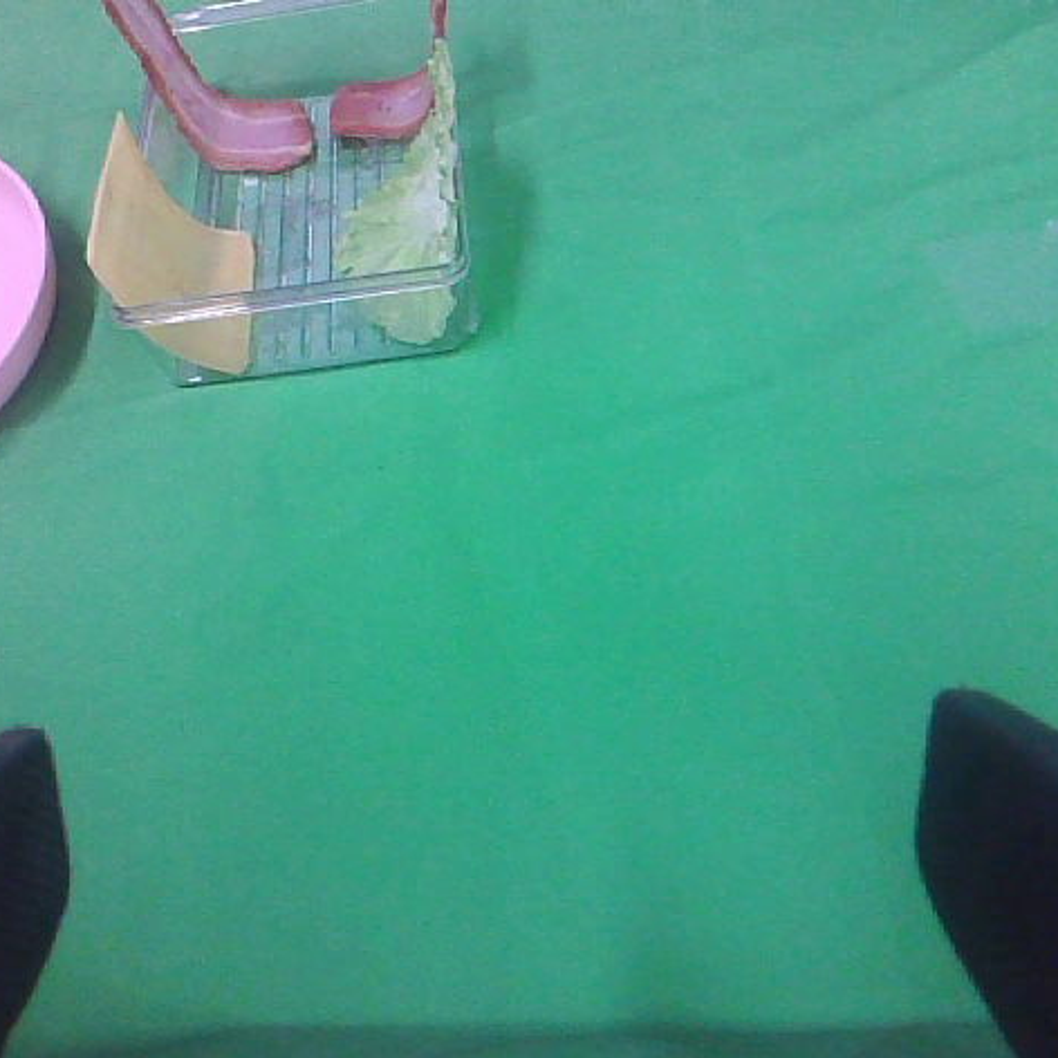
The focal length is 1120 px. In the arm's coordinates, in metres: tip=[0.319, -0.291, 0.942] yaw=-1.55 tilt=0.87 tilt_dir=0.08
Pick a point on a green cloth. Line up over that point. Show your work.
Green cloth: pixel (483, 684)
Spot straight below the gripper: (501, 990)
Error right in the image ≈ -0.004 m
Error up in the image ≈ 0.090 m
Image right, in the arm's axes = (cos(yaw), sin(yaw)) = (cos(-1.55), sin(-1.55)) = (0.021, -1.000)
Image up, in the arm's axes = (-sin(yaw), cos(yaw)) = (1.000, 0.021)
Move = error right × image right + error up × image up = -0.004 × (0.021, -1.000) + 0.090 × (1.000, 0.021) = (0.090, 0.006) m
Target = tip + move = (0.319, -0.291) + (0.090, 0.006) = (0.409, -0.285) m
Length of the move = √(0.090² + 0.006²) = 0.090 m
Lined up before the move (within 0.02 m)? 0.090 ≥ 0.02, so no
